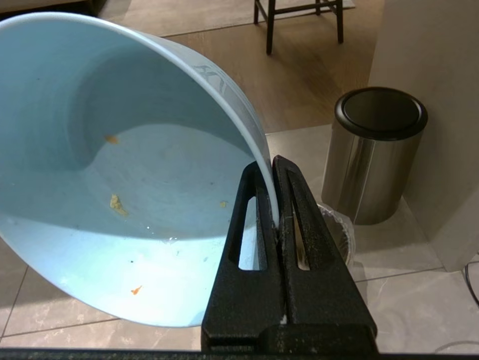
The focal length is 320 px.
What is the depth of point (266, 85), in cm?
145.3
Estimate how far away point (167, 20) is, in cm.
209.1
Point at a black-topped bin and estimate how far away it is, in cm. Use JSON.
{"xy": [376, 149], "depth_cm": 69.9}
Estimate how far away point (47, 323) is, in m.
0.796
